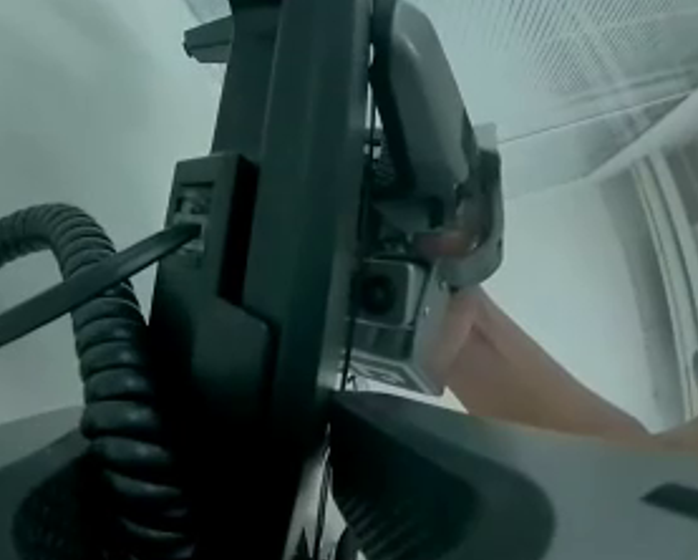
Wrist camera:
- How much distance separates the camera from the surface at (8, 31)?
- Approximately 116 millimetres.
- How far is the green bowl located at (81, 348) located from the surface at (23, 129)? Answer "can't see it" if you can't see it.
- can't see it
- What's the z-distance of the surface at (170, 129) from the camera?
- Approximately 308 millimetres.
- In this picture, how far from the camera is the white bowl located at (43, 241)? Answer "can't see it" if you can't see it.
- can't see it
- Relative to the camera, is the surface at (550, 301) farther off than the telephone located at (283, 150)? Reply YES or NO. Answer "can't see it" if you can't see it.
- YES.
